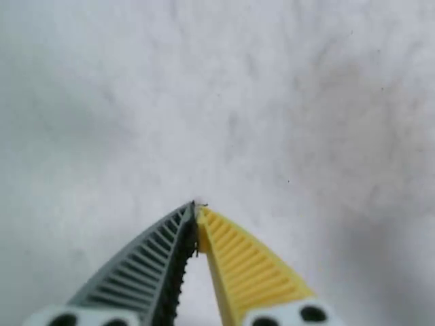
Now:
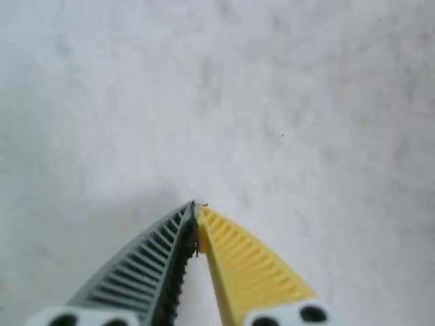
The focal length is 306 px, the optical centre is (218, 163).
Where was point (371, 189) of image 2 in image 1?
[342, 218]
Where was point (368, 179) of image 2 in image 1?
[342, 211]
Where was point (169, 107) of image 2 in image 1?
[201, 153]
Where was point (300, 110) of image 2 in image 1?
[301, 161]
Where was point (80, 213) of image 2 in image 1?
[138, 226]
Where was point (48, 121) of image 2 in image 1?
[106, 160]
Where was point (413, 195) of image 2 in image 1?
[370, 223]
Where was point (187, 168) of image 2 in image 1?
[214, 198]
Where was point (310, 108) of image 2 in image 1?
[309, 160]
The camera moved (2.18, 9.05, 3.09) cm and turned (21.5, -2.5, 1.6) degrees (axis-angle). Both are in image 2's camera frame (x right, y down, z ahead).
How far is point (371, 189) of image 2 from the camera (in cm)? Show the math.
Same point in image 1: (342, 218)
Lens distortion: small
Without the rotation = (342, 218) rotated by (-21.5, 2.5, -1.6) degrees = (382, 350)
Parallax in y = 350 − 189 = 161 px
Pixels from centre = 350 − 163 = 187 px
Depth = (focal length × move down − pixels from centre × move ahead) ÷ parallax = (306 × 9.05 − 187 × 3.09) ÷ 161 = (2769.3 − 577.83) ÷ 161 = 2191.47 ÷ 161 = 13.6 cm
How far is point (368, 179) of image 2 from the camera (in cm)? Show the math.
Same point in image 1: (342, 211)
Lens distortion: small
Without the rotation = (342, 211) rotated by (-21.5, 2.5, -1.6) degrees = (381, 341)
Parallax in y = 341 − 179 = 162 px
Pixels from centre = 341 − 163 = 178 px
Depth = (focal length × move down − pixels from centre × move ahead) ÷ parallax = (306 × 9.05 − 178 × 3.09) ÷ 162 = (2769.3 − 550.02) ÷ 162 = 2219.28 ÷ 162 = 13.7 cm
